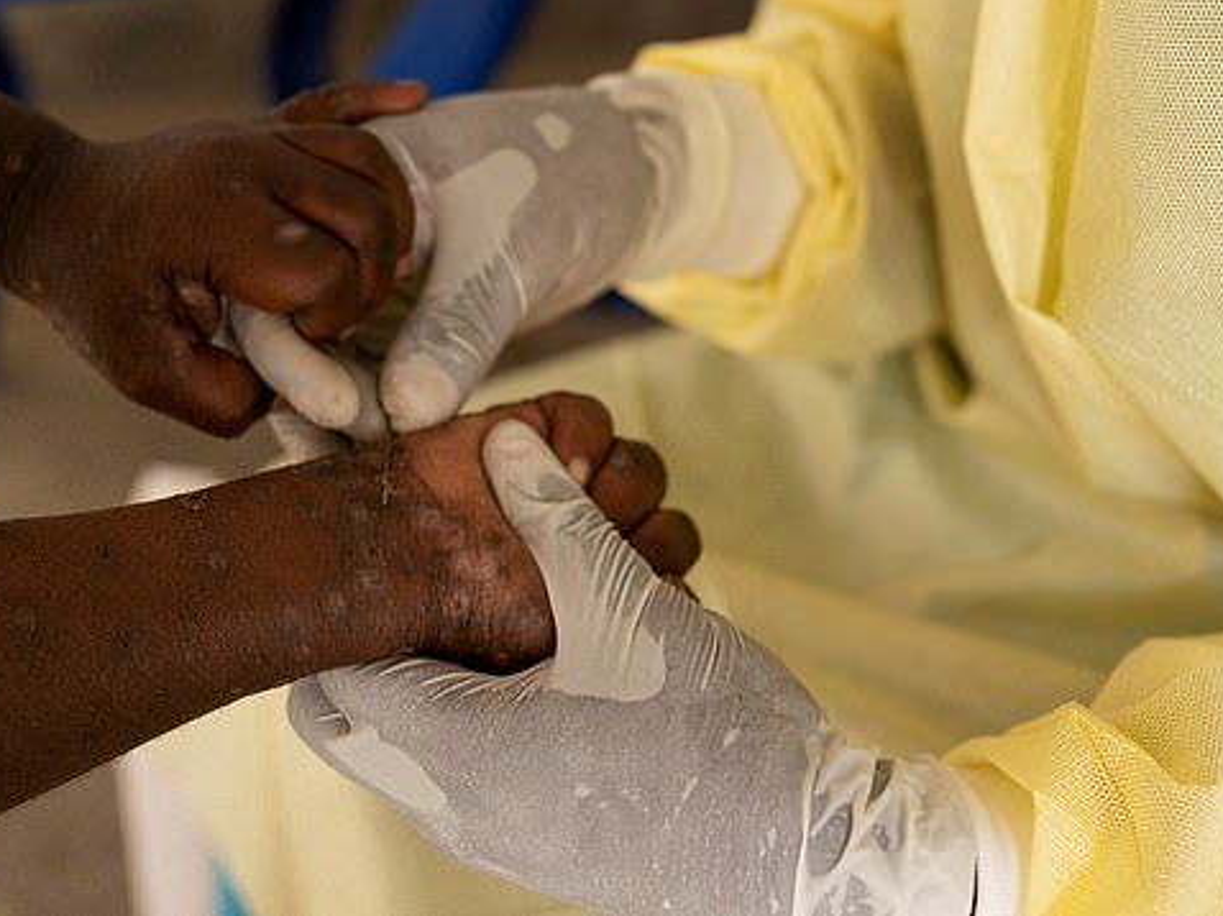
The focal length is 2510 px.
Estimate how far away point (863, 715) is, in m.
0.765
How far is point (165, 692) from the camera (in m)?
0.664
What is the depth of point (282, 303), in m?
0.730
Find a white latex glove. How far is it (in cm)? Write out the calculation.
Position in the image: (553, 223)
Edges: (267, 377), (763, 111)
Apparent span = √((763 − 267)² + (377 − 111)²) = 563 px
Real span ≈ 18.0 cm
Distance = focal length × real span ÷ apparent span = 2510 × 18.0 ÷ 563 = 80.2 cm
